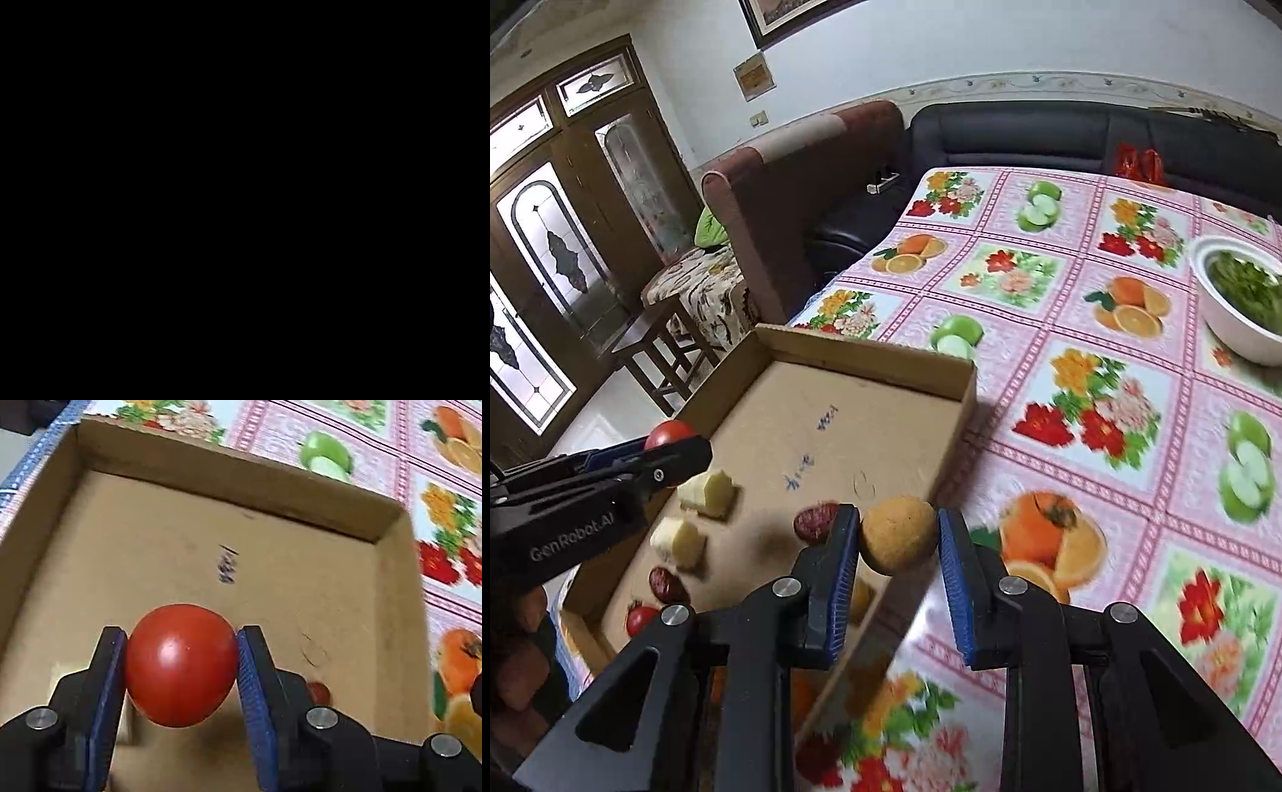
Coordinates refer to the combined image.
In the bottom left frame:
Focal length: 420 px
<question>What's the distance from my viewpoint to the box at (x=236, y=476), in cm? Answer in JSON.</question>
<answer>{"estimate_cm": 23.2}</answer>
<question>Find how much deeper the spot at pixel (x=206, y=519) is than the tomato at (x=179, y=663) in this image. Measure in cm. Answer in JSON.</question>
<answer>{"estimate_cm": 13.5}</answer>
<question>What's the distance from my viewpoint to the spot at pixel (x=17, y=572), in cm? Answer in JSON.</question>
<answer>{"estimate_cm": 18.4}</answer>
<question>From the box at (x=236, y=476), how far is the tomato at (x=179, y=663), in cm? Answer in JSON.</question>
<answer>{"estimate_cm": 15.3}</answer>
